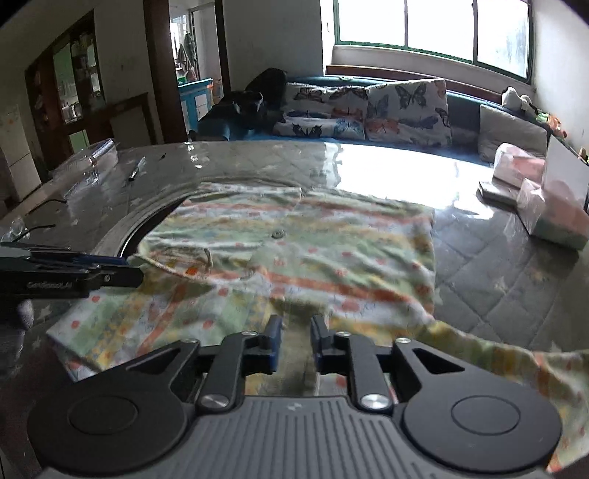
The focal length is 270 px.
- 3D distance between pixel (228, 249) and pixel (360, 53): 2.60 metres
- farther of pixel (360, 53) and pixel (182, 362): Pixel (360, 53)
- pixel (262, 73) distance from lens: 1.65 metres
